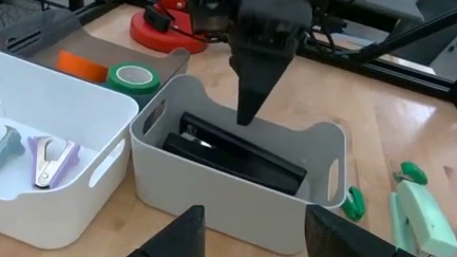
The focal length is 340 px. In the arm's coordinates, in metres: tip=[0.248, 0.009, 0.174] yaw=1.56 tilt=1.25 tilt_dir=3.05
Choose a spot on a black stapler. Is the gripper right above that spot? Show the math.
Black stapler: at (235, 158)
Going straight down, the gripper lands: below the picture
Error right in the picture: about 0.037 m
Error up in the picture: about 0.213 m
Picture right, in the arm's axes = (cos(yaw), sin(yaw)) = (cos(1.56), sin(1.56)) = (0.011, 1.000)
Picture up, in the arm's axes = (-sin(yaw), cos(yaw)) = (-1.000, 0.011)
Move = error right * picture right + error up * picture up = 0.037 * (0.011, 1.000) + 0.213 * (-1.000, 0.011) = (-0.213, 0.039) m
Target = tip + move = (0.248, 0.009) + (-0.213, 0.039) = (0.035, 0.048) m
Length of the move = sqrt((-0.213)^2 + 0.039^2) = 0.217 m
Lined up (within 0.02 m)? 0.217 >= 0.02, so no
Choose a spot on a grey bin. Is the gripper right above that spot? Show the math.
Grey bin: at (241, 191)
Going straight down, the gripper lands: below the picture
Error right in the picture: about 0.031 m
Error up in the picture: about 0.128 m
Picture right, in the arm's axes = (cos(yaw), sin(yaw)) = (cos(1.56), sin(1.56)) = (0.011, 1.000)
Picture up, in the arm's axes = (-sin(yaw), cos(yaw)) = (-1.000, 0.011)
Move = error right * picture right + error up * picture up = 0.031 * (0.011, 1.000) + 0.128 * (-1.000, 0.011) = (-0.128, 0.032) m
Target = tip + move = (0.248, 0.009) + (-0.128, 0.032) = (0.120, 0.041) m
Length of the move = sqrt((-0.128)^2 + 0.032^2) = 0.132 m
Lined up (within 0.02 m)? 0.132 >= 0.02, so no
